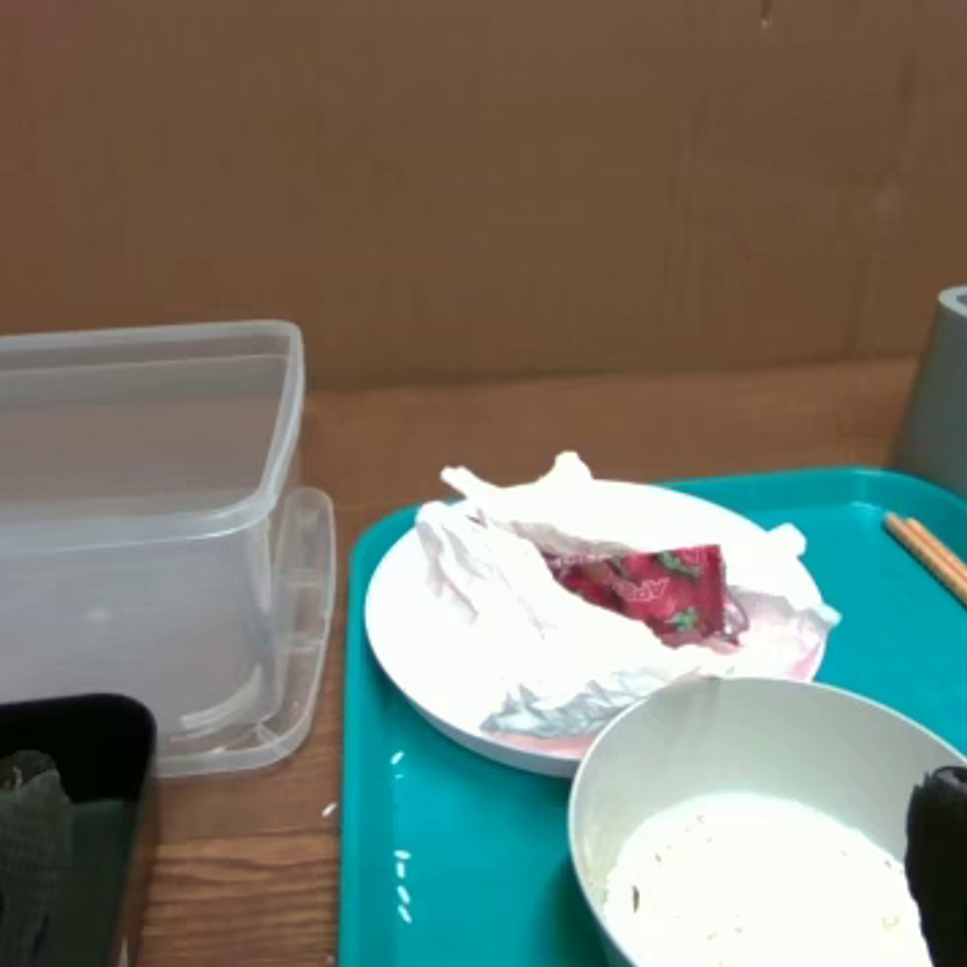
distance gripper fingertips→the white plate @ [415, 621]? 274 mm
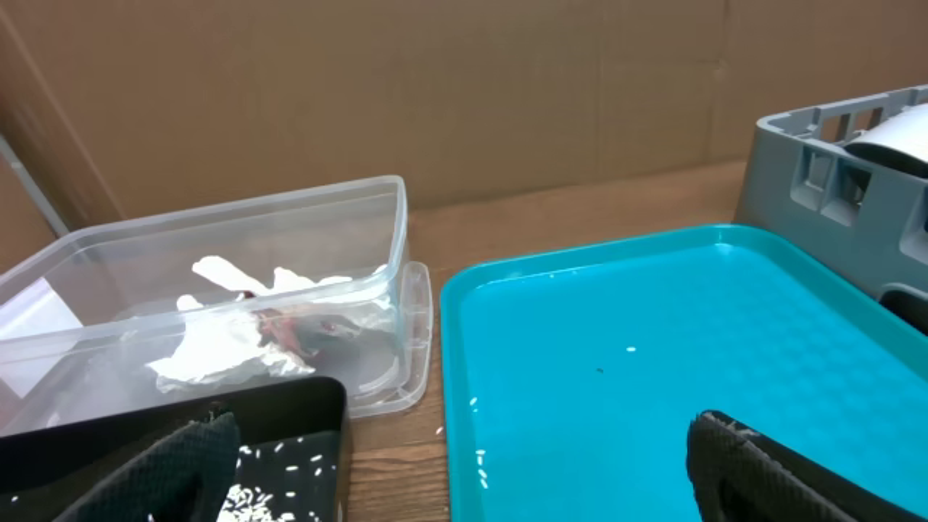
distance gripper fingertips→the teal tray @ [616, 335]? 281 mm
